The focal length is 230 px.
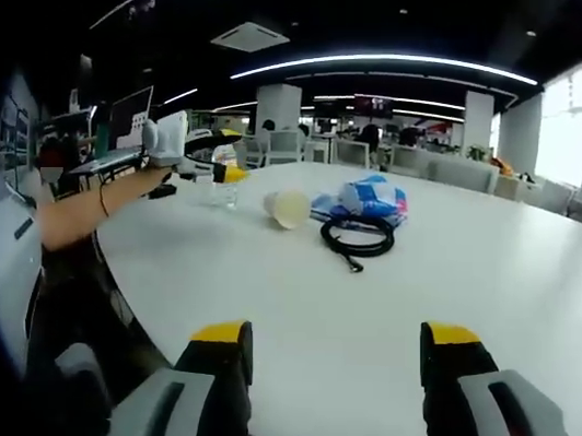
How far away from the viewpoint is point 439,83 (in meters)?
4.006

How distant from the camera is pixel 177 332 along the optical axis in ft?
0.648

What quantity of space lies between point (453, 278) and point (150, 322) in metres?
0.401

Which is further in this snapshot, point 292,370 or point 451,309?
point 451,309

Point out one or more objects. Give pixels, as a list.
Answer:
- clear bottle [223,187]

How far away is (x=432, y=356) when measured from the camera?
63 mm

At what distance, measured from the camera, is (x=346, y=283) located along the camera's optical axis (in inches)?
11.02

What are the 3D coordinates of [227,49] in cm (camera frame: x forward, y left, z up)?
(356.4, 141.7, 327.9)

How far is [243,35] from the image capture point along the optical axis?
2.665 meters

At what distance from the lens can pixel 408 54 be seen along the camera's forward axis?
300.4cm

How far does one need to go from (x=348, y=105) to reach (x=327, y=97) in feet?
1.858

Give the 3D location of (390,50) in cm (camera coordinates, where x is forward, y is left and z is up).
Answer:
(311.5, -163.8, 308.8)

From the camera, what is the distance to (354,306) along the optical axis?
0.782 ft

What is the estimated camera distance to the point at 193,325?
210 mm

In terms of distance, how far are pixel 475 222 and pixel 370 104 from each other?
5.043 m

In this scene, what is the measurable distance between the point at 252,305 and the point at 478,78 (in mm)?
5665

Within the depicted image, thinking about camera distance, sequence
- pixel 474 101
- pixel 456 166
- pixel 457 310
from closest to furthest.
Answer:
pixel 457 310
pixel 456 166
pixel 474 101

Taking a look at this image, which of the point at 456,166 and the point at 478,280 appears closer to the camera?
the point at 478,280
